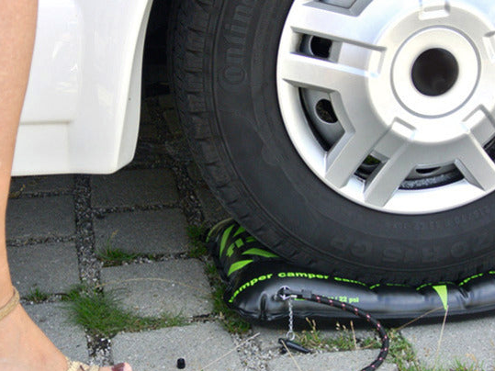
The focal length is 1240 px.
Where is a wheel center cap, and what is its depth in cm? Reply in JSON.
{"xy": [435, 72], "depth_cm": 152.5}
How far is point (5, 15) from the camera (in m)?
1.142
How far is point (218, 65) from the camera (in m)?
1.492
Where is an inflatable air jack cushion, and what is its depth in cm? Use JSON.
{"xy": [384, 301], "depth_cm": 159.8}
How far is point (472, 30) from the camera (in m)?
1.507
